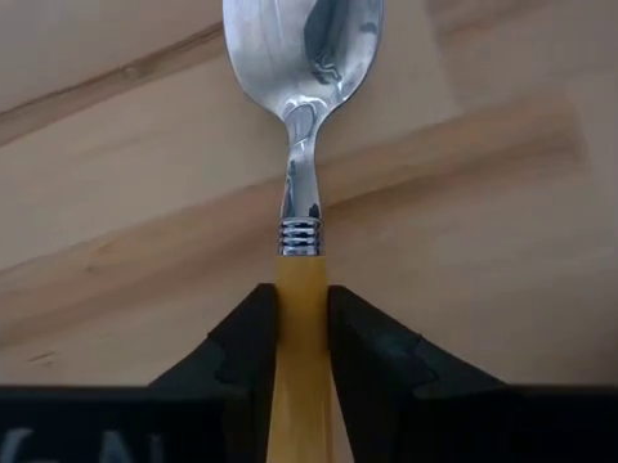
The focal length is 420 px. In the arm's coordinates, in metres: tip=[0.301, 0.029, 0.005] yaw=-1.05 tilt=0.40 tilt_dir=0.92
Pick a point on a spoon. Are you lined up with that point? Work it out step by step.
Spoon: pixel (301, 153)
Where the gripper would land: (305, 308)
Gap right in the image ≈ 0.000 m
Gap up in the image ≈ 0.039 m
Image right, in the arm's axes = (cos(yaw), sin(yaw)) = (cos(-1.05), sin(-1.05)) = (0.498, -0.867)
Image up, in the arm's axes = (-sin(yaw), cos(yaw)) = (0.867, 0.498)
Move = gap right × image right + gap up × image up = 0.000 × (0.498, -0.867) + 0.039 × (0.867, 0.498) = (0.034, 0.019) m
Goal = tip + move = (0.301, 0.029) + (0.034, 0.019) = (0.335, 0.048) m
Distance to move = √(0.034² + 0.019²) = 0.039 m
Lined up (within 0.02 m)? 0.039 ≥ 0.02, so no
